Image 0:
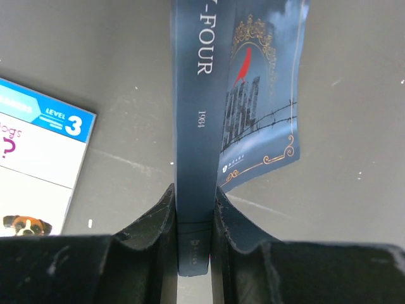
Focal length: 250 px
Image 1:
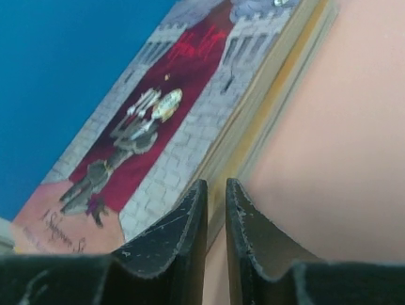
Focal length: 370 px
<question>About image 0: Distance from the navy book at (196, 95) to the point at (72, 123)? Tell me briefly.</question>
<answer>Best guess: 15.1 cm.</answer>
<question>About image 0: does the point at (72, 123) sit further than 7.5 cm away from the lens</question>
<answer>Yes</answer>
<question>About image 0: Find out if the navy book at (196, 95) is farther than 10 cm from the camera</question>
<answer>No</answer>
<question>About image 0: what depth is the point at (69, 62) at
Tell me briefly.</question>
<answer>I'd say 18.4 cm.</answer>
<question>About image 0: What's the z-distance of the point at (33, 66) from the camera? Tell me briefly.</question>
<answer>Its depth is about 18.3 cm.</answer>
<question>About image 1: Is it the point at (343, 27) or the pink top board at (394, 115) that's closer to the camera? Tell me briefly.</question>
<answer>The nearer one is the pink top board at (394, 115).</answer>
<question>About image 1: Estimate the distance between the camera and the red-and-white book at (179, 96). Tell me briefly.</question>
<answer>That's 20.1 cm.</answer>
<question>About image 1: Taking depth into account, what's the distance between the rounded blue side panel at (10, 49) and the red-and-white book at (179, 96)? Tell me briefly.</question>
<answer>Approximately 10.4 cm.</answer>
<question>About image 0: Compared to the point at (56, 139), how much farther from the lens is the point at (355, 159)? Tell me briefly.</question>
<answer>Roughly 3.1 cm farther from the camera.</answer>
